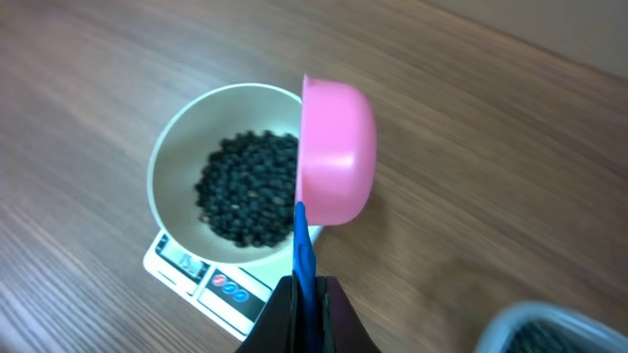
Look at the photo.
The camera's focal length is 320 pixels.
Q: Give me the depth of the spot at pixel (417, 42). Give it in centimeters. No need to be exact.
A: 41 centimeters
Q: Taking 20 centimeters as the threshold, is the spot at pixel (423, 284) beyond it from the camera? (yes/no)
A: yes
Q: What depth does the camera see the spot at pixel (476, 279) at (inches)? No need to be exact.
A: 13 inches
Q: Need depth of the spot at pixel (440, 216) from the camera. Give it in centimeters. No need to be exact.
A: 35 centimeters
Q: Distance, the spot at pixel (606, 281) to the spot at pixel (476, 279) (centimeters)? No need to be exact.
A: 13 centimeters
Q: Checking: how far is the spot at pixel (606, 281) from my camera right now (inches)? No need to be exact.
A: 12 inches
